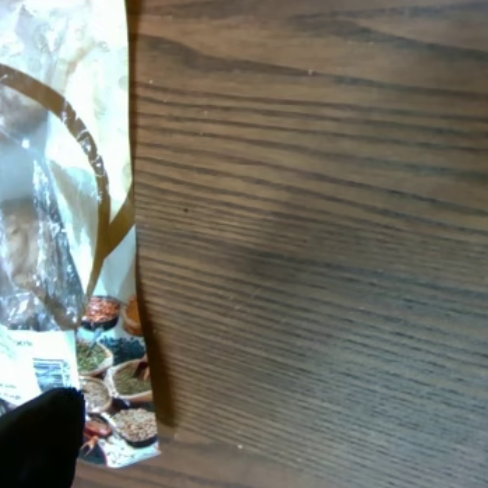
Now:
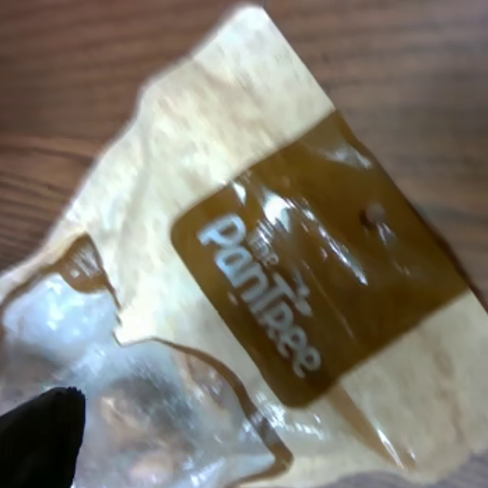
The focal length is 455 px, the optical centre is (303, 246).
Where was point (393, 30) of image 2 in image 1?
out of view
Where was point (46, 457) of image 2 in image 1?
on the gripper
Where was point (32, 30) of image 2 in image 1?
out of view
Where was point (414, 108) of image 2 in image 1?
out of view
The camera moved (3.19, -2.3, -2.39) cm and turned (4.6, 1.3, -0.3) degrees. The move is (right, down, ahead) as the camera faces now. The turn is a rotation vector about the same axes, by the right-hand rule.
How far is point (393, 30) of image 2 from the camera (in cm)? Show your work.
In image 1: out of view, so can't triangulate
Depth: about 13.0 cm
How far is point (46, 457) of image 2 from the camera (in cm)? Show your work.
In image 1: it moves with the camera, so can't triangulate
Depth: about 8.2 cm
